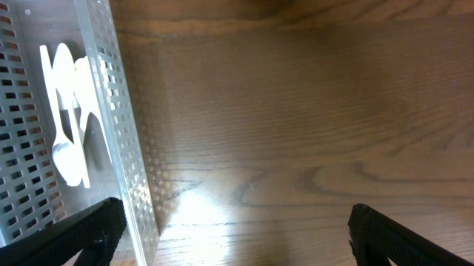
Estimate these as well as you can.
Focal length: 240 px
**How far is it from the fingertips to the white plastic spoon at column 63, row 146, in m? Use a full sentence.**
The gap from the gripper tips to the white plastic spoon at column 63, row 146 is around 0.276 m.

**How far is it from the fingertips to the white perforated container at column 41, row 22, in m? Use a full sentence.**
The gap from the gripper tips to the white perforated container at column 41, row 22 is around 0.322 m.

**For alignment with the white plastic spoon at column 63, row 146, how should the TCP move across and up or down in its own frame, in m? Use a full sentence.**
The in-plane displacement from the gripper axis to the white plastic spoon at column 63, row 146 amounts to 0.204 m left and 0.062 m down.

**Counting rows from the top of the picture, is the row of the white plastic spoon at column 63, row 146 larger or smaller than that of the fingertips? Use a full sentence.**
The row number is smaller for the white plastic spoon at column 63, row 146.

